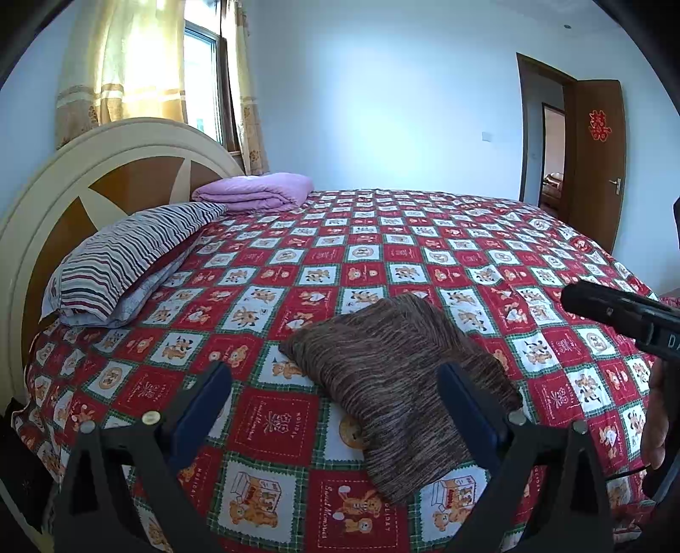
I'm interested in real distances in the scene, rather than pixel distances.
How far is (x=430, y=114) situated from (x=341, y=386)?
2.181 meters

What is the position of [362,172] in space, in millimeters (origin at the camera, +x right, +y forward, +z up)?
(228, 1877, 912)

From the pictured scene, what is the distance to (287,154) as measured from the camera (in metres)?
1.794

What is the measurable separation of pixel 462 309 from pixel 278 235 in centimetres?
53.9

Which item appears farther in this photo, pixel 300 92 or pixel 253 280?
pixel 300 92

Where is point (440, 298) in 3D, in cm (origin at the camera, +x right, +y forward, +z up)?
(18.1, 41.5, -1.6)

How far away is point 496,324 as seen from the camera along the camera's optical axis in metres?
0.342

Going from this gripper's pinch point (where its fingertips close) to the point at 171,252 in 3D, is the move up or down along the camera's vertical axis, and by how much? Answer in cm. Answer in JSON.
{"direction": "up", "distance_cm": 12.1}

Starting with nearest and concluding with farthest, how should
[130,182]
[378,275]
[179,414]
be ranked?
[179,414], [378,275], [130,182]

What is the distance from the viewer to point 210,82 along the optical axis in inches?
43.65

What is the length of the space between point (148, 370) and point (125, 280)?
194 mm

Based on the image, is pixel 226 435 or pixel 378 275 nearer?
pixel 226 435

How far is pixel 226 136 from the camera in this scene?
139.1 cm

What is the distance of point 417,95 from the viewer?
1564 millimetres

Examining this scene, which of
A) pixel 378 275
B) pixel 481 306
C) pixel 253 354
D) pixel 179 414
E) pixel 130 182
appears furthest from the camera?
pixel 130 182

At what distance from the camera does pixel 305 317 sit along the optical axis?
0.391 m

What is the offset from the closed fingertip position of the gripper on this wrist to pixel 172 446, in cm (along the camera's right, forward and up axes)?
(-4.8, -7.4, -1.2)

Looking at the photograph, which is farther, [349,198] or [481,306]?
[349,198]

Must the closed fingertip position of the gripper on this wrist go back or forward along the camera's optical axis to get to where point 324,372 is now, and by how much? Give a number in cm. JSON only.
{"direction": "forward", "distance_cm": 13.0}

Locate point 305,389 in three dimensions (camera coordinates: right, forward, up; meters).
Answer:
(-0.031, 0.274, -0.112)

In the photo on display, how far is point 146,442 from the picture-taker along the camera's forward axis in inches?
2.01

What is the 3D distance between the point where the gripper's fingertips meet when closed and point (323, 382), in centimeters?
14.3

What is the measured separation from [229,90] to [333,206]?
1198 mm

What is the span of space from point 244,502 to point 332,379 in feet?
0.496

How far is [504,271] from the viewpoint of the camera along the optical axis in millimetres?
484

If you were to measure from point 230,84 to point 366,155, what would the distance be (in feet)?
3.778

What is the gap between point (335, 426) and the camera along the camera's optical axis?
9.11 inches
